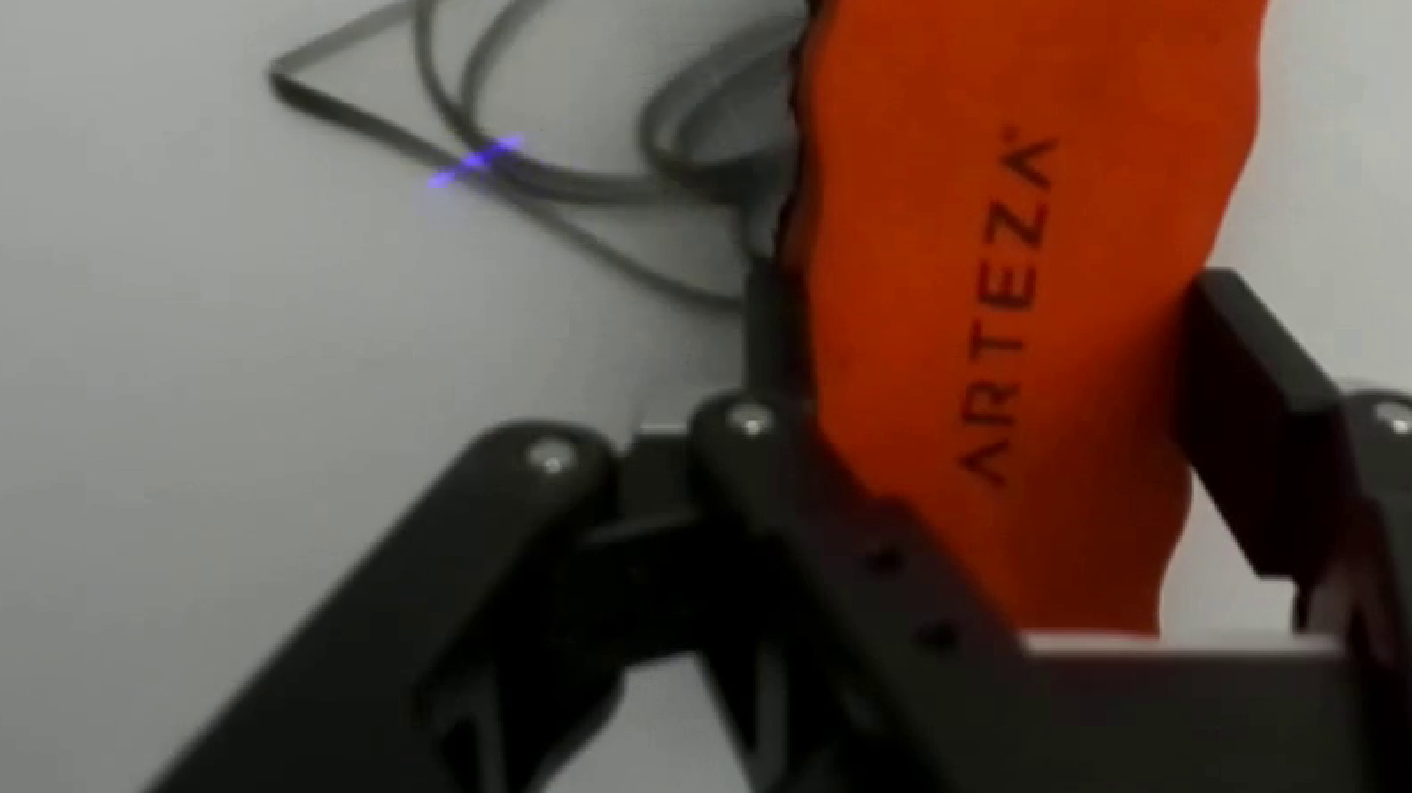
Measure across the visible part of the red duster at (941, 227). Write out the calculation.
Physical size: about 5.1 cm
Opposite edges: (790, 210), (1208, 257)
Size in pixels = sqrt((1208 - 790)^2 + (257 - 210)^2) = 421 px
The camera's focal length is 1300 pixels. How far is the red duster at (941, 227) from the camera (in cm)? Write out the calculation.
Distance from the camera = focal length * physical size / size in pixels = 1300 * 5.1 / 421 = 15.7 cm
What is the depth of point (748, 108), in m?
0.204
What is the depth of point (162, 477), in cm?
22.9
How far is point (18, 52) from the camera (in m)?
0.215
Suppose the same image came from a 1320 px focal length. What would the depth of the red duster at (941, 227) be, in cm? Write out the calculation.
Distance from the camera = focal length * physical size / size in pixels = 1320 * 5.1 / 421 = 16.0 cm
